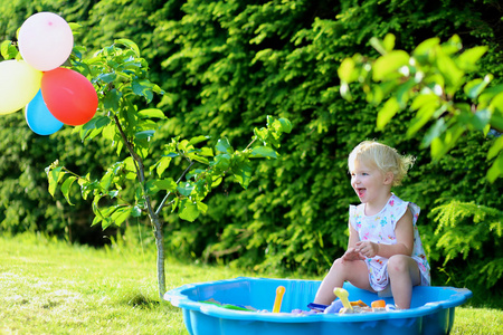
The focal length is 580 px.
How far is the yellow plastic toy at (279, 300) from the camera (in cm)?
254.7
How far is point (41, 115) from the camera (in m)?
3.301
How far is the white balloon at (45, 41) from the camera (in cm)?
295.3
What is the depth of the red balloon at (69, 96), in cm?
293.0
